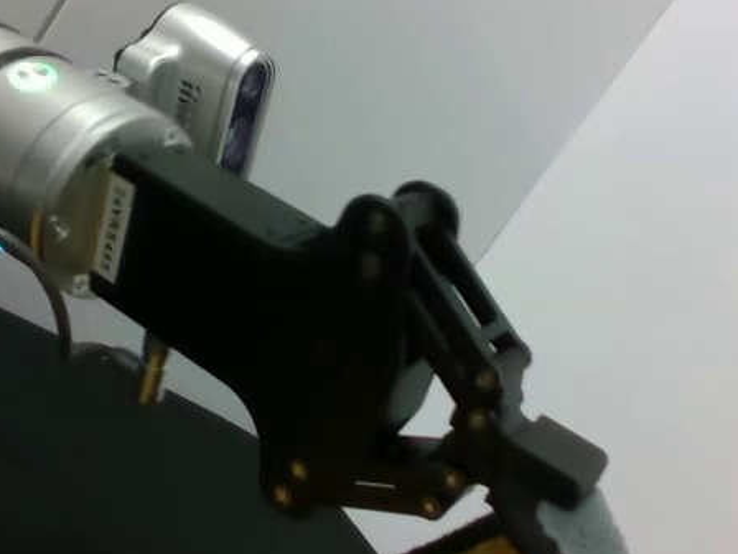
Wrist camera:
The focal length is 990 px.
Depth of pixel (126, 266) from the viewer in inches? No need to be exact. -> Approximately 10 inches
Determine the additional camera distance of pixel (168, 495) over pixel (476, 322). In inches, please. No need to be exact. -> Approximately 16 inches
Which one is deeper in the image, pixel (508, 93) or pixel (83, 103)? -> Pixel (508, 93)
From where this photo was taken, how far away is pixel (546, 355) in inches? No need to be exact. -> Approximately 28 inches
